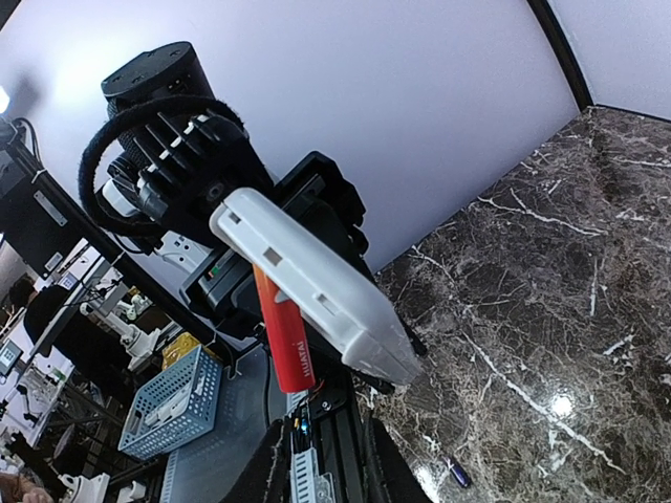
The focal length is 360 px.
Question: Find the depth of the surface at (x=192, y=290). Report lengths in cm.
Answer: About 16.8 cm.

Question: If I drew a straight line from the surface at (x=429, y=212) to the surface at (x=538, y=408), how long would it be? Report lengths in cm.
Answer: About 46.3 cm.

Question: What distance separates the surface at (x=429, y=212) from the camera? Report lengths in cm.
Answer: About 70.0 cm.

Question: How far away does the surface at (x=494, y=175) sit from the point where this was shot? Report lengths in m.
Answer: About 0.681 m.

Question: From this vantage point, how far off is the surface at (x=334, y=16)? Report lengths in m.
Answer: About 0.532 m.

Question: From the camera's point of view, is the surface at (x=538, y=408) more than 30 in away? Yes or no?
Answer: No.

